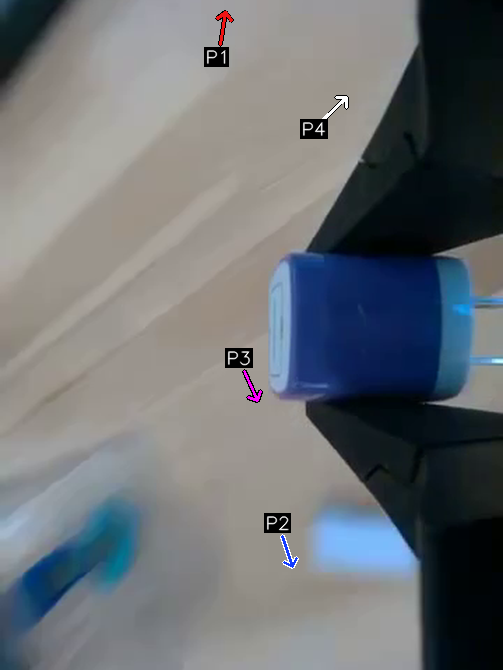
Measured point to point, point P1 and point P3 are 9 in apart.
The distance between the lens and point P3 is 12 in.
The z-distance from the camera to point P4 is 10 in.
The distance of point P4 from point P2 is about 12 in.
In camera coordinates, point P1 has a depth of 11 in.
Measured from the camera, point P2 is 12 in away.
